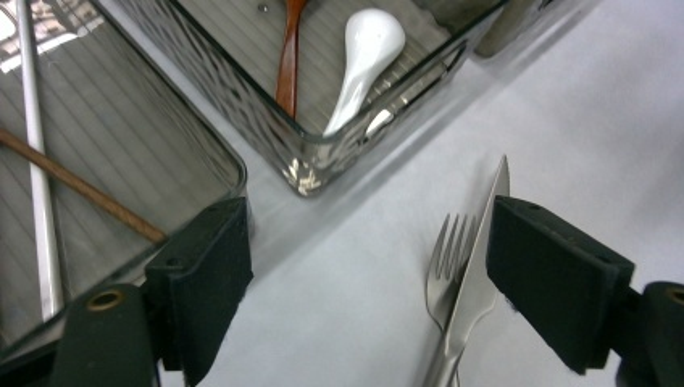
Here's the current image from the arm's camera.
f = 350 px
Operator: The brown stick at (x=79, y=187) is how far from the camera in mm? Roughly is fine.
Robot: 176 mm.
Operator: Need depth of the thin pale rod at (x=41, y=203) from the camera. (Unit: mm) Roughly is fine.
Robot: 180 mm.
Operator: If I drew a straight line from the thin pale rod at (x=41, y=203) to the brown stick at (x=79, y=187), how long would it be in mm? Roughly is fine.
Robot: 25 mm.
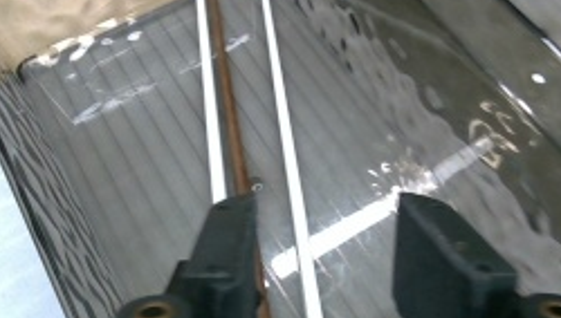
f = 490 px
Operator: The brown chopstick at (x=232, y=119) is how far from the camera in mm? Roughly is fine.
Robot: 245 mm.
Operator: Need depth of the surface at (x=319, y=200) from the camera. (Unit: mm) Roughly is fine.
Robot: 225 mm.
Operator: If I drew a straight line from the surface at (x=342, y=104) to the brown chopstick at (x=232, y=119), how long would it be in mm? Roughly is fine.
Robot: 56 mm.
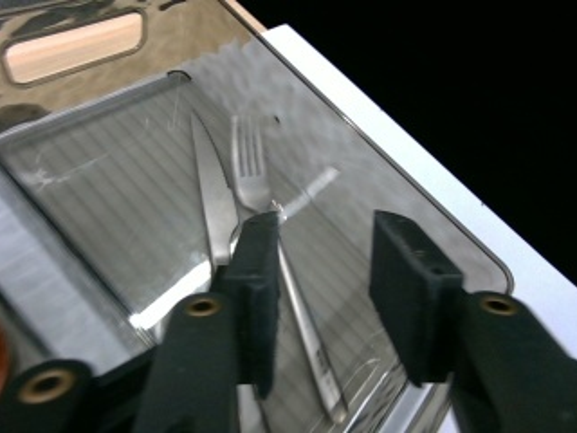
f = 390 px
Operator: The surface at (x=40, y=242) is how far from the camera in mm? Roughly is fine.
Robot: 208 mm.
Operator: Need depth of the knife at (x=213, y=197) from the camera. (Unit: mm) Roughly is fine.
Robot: 255 mm.
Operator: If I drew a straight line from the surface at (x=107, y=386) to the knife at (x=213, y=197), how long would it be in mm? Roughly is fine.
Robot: 197 mm.
